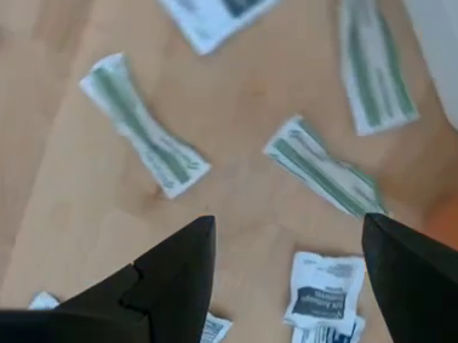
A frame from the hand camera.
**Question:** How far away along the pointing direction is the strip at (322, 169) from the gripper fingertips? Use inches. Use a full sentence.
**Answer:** Counting only the direction the gripper points, the strip at (322, 169) is ahead of the jaw tips by 4.9 in.

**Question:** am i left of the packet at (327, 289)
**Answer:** yes

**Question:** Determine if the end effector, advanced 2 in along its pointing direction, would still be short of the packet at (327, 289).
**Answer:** yes

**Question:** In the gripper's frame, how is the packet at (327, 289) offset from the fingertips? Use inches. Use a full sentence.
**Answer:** Measured from the fingertips in gripper coordinates, the packet at (327, 289) lies 1.6 in to the right, 4.4 in down and 4.5 in forward.

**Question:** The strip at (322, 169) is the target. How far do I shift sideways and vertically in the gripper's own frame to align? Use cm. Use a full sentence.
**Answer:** To line the gripper up with the strip at (322, 169) in its own frame, it should move 3.3 cm to the right and 3.1 cm down.

